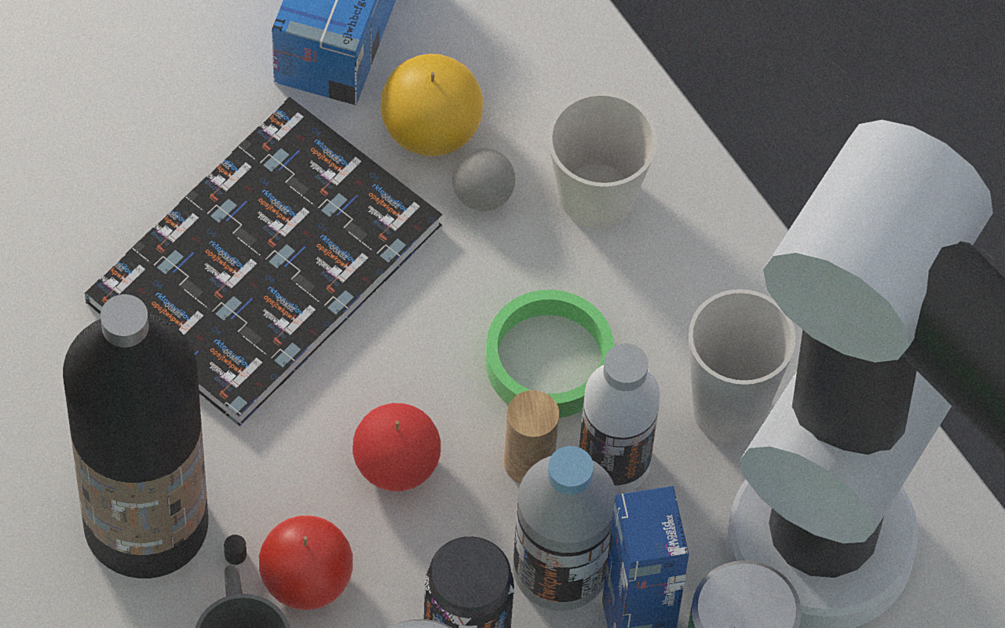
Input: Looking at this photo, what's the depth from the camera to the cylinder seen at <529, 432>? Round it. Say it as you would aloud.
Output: Two hundred ninety-one centimetres
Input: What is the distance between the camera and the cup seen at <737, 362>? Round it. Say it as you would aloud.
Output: Two hundred ninety-nine centimetres
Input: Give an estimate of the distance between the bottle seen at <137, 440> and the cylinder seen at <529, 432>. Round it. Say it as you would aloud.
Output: Thirty-one centimetres
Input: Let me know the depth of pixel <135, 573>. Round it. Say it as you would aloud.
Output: Two hundred ninety-two centimetres
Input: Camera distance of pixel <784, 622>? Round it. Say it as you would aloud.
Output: Two hundred eighty-one centimetres
